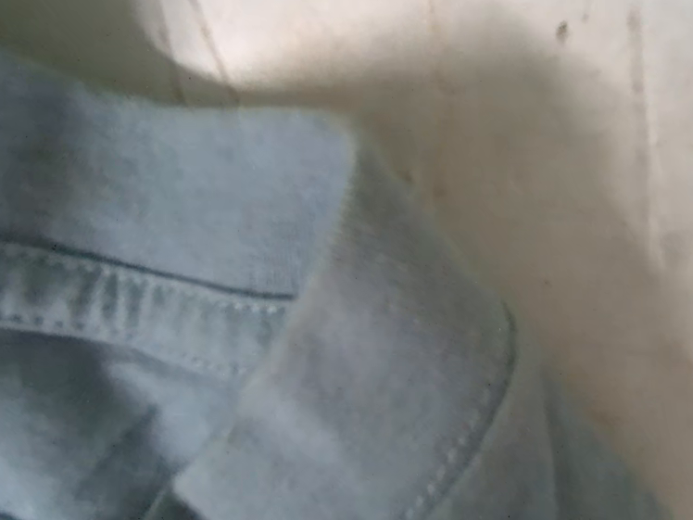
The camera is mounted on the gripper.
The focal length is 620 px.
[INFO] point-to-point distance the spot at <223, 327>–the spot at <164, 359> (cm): 1.0
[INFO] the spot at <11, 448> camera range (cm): 9.7
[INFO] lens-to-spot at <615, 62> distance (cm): 7.2
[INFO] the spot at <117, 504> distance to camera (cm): 9.9
